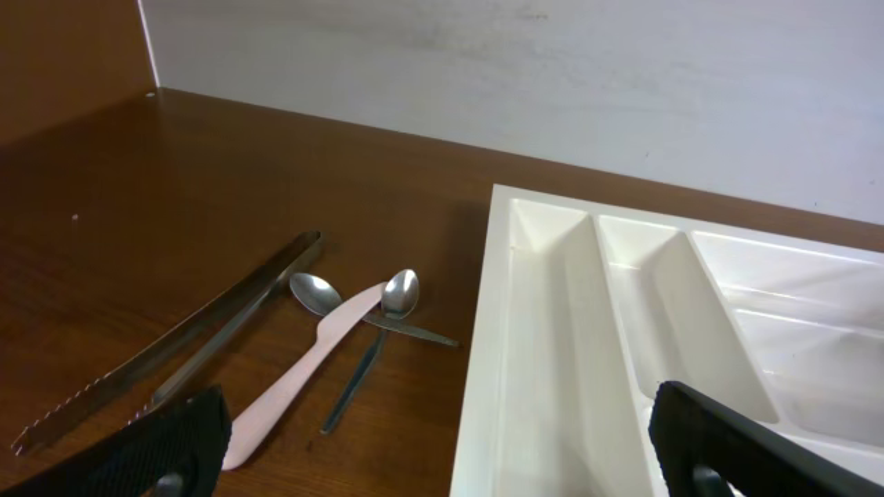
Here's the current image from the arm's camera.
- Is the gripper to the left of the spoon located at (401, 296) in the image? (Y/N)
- N
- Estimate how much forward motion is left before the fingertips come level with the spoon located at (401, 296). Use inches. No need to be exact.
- About 8 in.
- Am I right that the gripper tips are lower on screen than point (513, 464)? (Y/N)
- N.
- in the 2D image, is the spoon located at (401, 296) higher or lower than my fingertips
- Higher.
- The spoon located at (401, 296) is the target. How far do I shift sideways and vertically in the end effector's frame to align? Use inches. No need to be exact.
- Left: 1 in, then down: 4 in.
